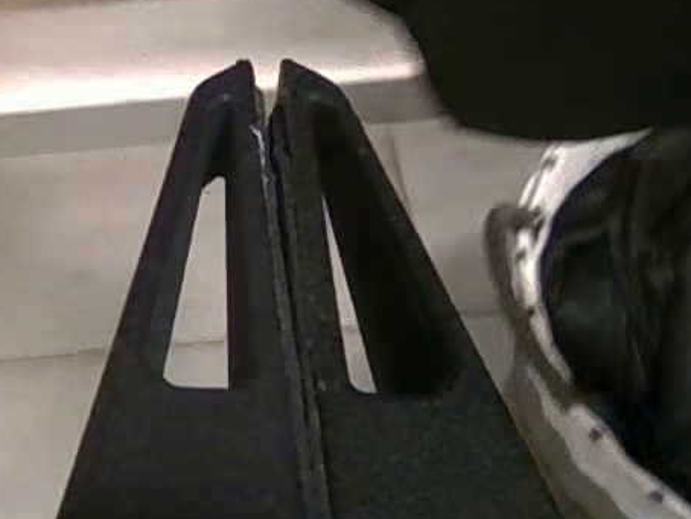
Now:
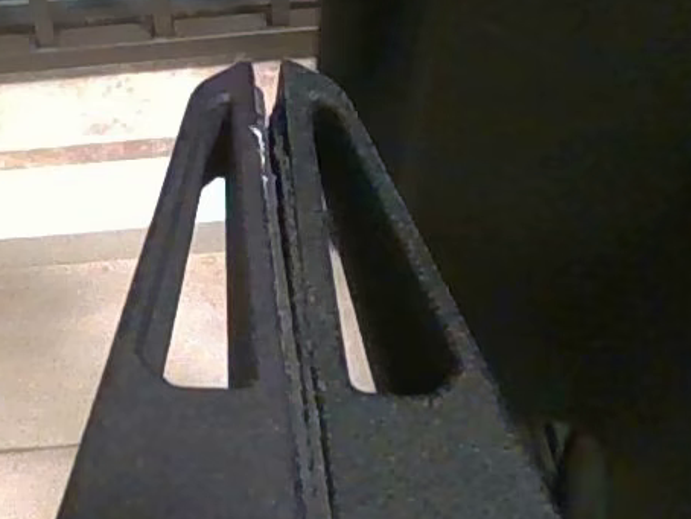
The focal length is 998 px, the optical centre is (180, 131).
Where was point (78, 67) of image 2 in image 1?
out of view
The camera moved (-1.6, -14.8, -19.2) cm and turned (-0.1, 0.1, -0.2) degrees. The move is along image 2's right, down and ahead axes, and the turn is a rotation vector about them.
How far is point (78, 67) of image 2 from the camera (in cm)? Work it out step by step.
Match in image 1: out of view, so can't triangulate
Depth by eye ≈ 108.7 cm
